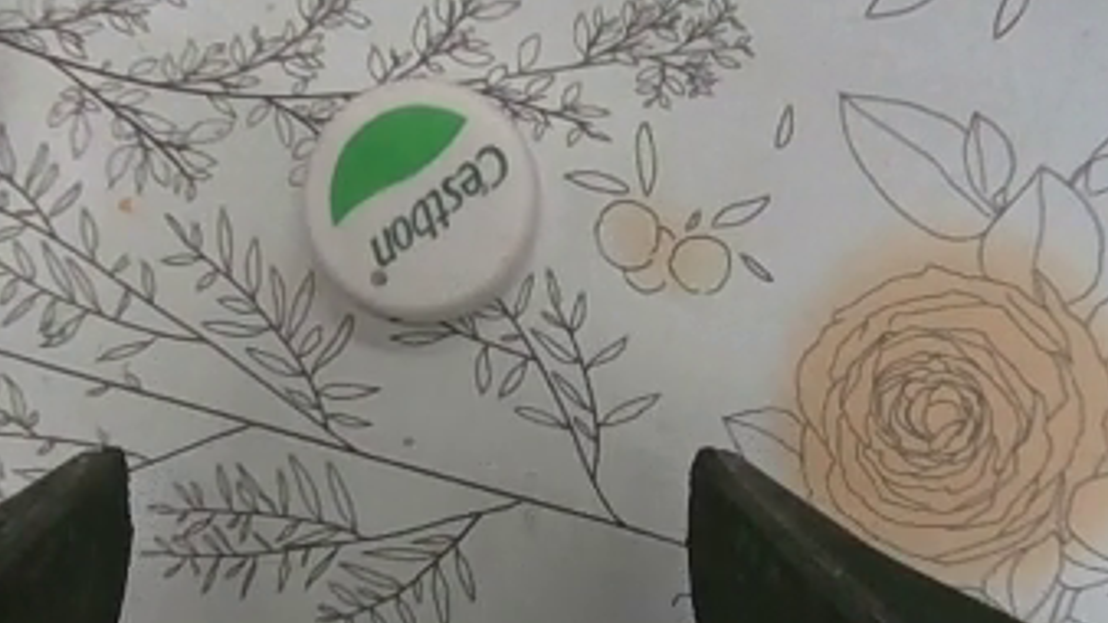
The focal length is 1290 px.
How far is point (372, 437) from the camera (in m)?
0.181
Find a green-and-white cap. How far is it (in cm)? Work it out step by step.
Position in the image: (421, 175)
Edges: (422, 83), (422, 319)
Apparent size = 319 - 83 = 236 px
True size ≈ 3.1 cm
Depth = focal length * true size / apparent size = 1290 * 3.1 / 236 = 16.9 cm
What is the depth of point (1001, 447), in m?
0.168
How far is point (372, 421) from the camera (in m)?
0.181
